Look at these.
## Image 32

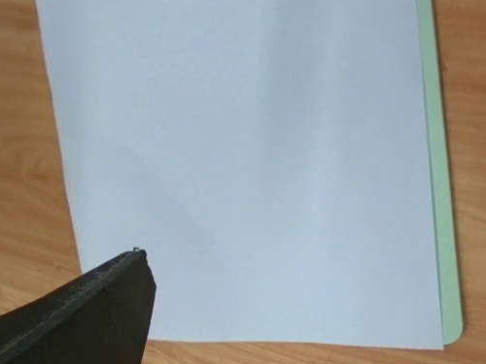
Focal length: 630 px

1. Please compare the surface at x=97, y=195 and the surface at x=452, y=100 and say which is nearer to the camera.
surface at x=452, y=100
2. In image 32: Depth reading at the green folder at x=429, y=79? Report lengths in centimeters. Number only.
27.8
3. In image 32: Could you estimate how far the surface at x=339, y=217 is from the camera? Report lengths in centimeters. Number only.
30.9
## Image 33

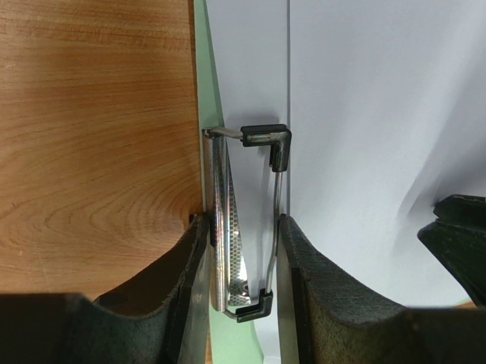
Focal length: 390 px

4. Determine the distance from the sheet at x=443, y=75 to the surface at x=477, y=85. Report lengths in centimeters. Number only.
2.1
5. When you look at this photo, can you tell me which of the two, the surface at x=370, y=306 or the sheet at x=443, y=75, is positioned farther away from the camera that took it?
sheet at x=443, y=75
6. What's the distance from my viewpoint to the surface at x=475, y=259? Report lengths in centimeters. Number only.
15.1
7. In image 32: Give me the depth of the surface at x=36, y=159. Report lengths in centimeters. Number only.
39.5
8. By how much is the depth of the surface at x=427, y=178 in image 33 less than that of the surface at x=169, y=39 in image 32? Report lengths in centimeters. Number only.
15.7
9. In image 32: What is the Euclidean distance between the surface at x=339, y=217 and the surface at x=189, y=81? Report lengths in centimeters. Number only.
10.6
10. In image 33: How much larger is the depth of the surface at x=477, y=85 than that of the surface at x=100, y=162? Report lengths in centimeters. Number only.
3.6
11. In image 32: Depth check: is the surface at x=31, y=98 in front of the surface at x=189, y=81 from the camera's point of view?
no
